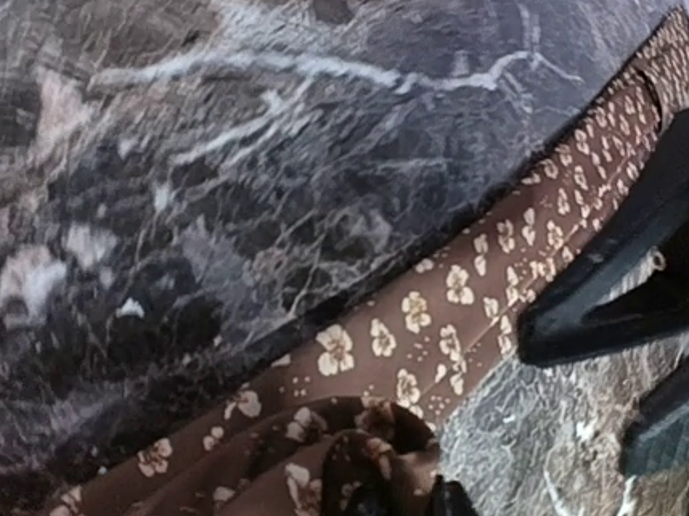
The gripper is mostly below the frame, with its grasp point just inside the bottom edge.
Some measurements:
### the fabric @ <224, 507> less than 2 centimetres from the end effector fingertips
No.

